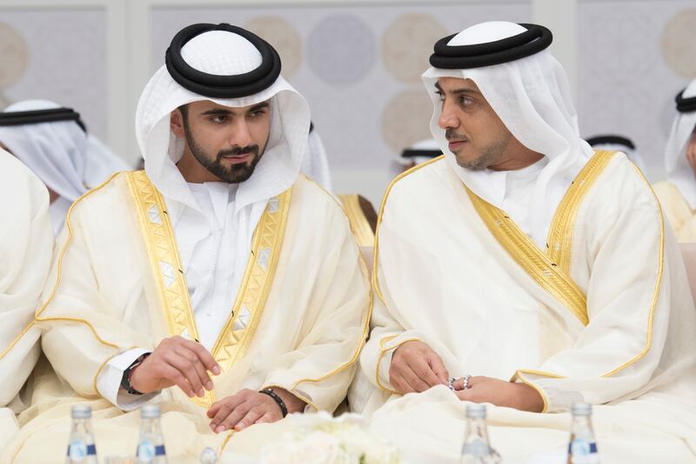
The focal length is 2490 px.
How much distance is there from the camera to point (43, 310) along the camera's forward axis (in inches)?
306

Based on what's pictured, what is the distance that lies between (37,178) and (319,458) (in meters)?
4.02

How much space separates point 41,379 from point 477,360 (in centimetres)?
147

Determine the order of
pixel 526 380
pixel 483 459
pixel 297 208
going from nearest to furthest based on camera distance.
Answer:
pixel 483 459 < pixel 526 380 < pixel 297 208

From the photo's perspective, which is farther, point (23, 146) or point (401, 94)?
point (401, 94)

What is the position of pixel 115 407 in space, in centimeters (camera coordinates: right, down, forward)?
(-71, 54, 761)

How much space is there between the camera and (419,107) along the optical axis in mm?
17703

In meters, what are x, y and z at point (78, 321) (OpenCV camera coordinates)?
(-0.83, 0.28, 7.69)

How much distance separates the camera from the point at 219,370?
707 centimetres

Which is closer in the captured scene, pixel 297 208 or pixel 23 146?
pixel 297 208

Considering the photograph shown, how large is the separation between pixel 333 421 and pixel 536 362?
2.78m

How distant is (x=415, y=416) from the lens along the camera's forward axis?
695 cm

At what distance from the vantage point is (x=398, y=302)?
8.05 m

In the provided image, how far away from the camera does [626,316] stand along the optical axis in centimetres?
738

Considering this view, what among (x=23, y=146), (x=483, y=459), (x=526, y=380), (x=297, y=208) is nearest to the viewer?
(x=483, y=459)

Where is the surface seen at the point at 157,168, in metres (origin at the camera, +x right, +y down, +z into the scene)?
(-0.63, -0.21, 8.23)

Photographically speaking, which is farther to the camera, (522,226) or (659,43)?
(659,43)

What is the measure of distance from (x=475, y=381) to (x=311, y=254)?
1.17 m

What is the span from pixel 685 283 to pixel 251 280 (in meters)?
1.40

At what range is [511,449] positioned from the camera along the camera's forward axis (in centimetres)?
655

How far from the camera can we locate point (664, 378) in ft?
24.8

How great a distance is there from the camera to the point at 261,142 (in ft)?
27.4

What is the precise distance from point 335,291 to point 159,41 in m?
9.62
